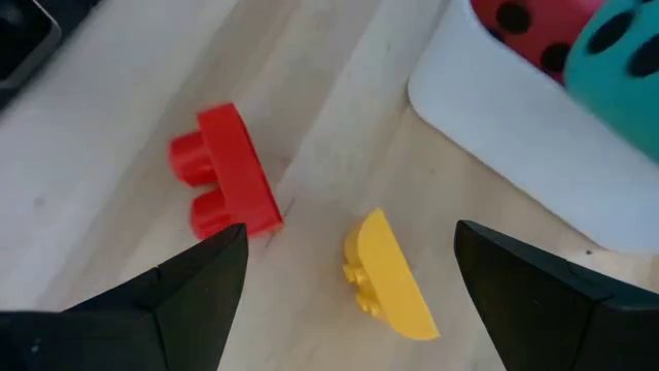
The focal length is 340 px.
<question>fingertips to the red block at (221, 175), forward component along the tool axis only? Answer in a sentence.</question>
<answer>To be level with the red block at (221, 175), the gripper must still advance 5 cm.</answer>
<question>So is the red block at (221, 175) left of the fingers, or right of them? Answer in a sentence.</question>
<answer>Aligning the TCP with the red block at (221, 175) requires a shift to the left.</answer>
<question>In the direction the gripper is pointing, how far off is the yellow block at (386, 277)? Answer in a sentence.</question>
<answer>The approach-axis offset between the TCP and the yellow block at (386, 277) is 3 cm.</answer>
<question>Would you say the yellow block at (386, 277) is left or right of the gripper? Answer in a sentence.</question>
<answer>The yellow block at (386, 277) is positioned to the gripper's right.</answer>
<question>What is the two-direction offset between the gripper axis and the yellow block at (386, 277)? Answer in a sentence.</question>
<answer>To line the gripper up with the yellow block at (386, 277) in its own frame, it should move 2 cm to the right and 4 cm down.</answer>
